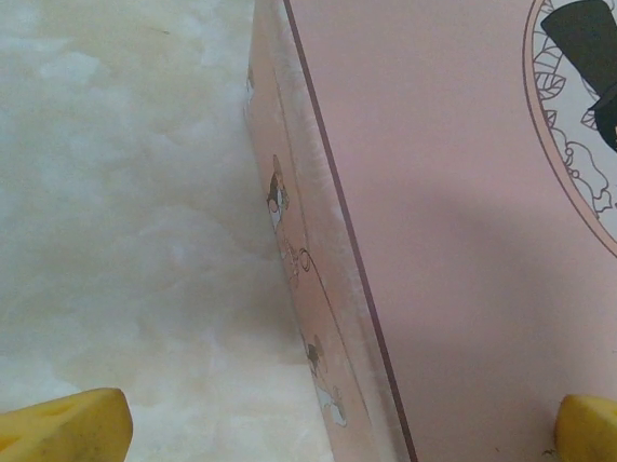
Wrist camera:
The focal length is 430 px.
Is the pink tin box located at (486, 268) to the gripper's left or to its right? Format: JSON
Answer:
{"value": "right"}
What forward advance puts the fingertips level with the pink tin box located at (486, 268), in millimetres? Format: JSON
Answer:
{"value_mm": 14}
